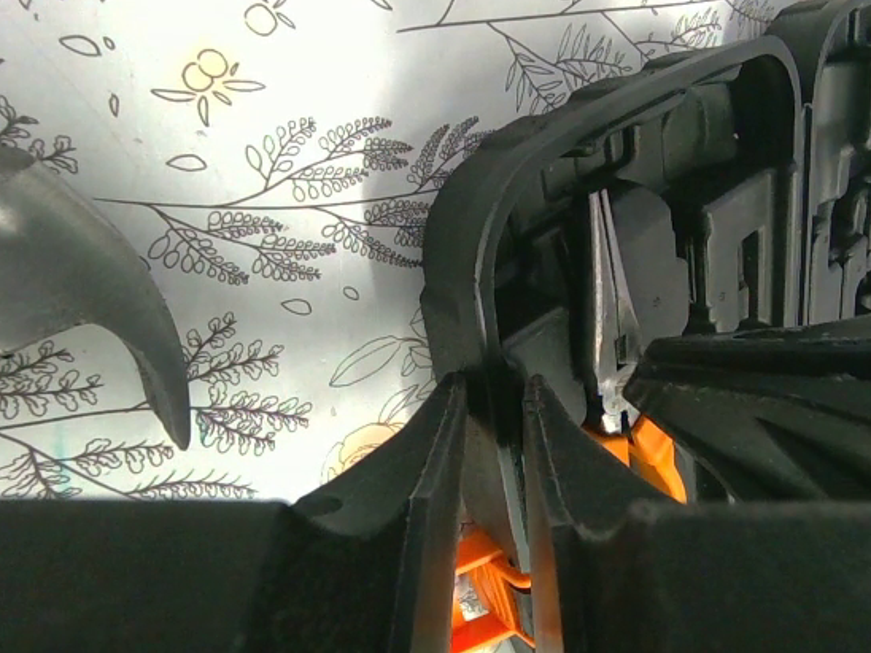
1. In a straight line, how far is the black tool case at 766,164 from the fingertips in centimeters? Round it.
13
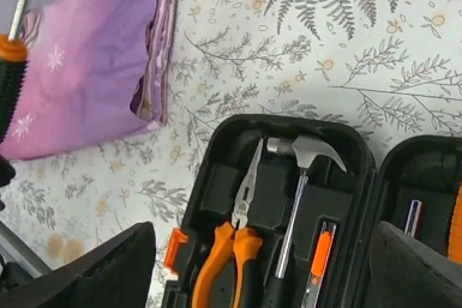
2. In a straight line, how far is the pliers from the fingertips in centimeters? Round it.
21
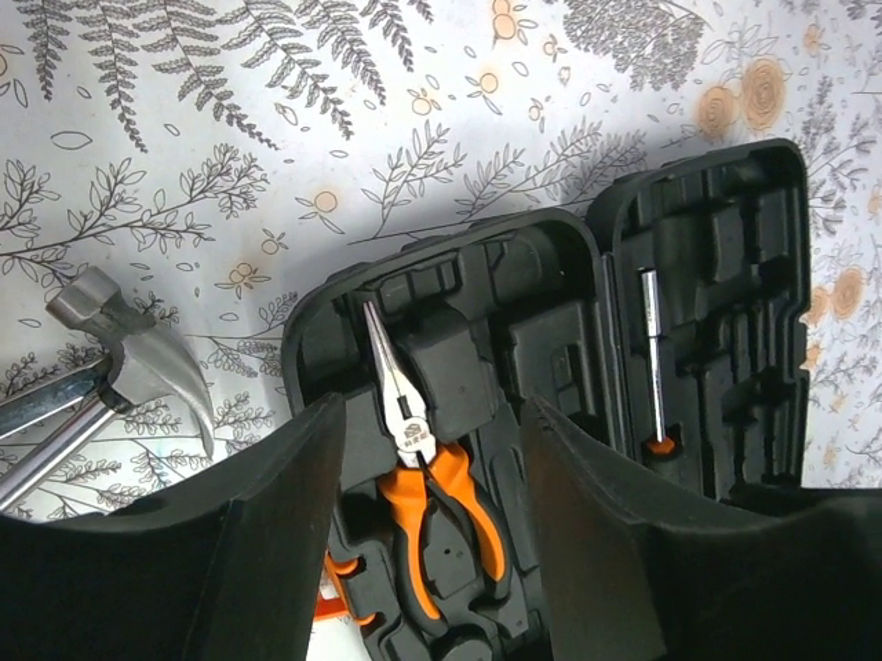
3. In a straight line, how far is the pliers from the fingertips in centimeters? Round it.
8
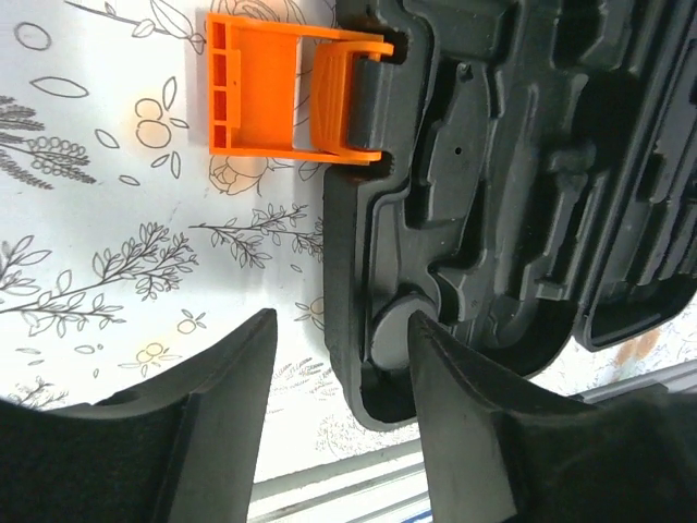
4. In a straight line, how far is the black tool case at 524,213 from the fingertips in centimeters? Round it.
10
